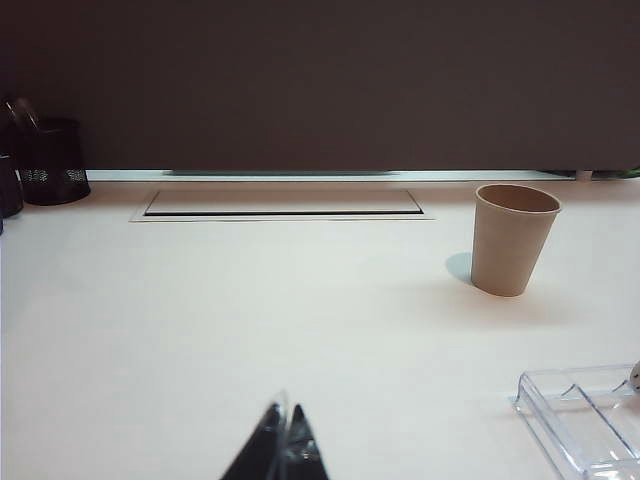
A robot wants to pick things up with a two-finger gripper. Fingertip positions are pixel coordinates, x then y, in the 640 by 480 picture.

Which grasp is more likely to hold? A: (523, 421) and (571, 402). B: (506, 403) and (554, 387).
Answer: B

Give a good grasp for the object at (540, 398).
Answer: [[518, 404], [544, 389]]

